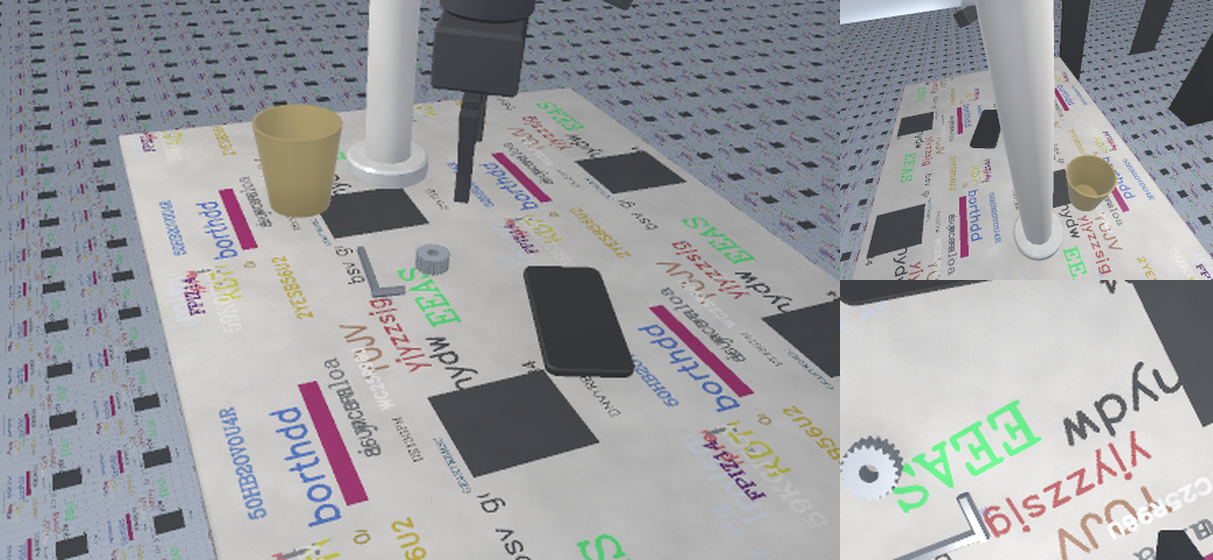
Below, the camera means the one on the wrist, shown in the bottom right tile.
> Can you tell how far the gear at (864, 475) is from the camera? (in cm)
27.9 cm.
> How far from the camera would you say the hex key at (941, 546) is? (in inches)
11.7 in.
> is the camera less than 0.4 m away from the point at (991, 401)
Yes.
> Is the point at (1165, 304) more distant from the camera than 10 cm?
Yes.
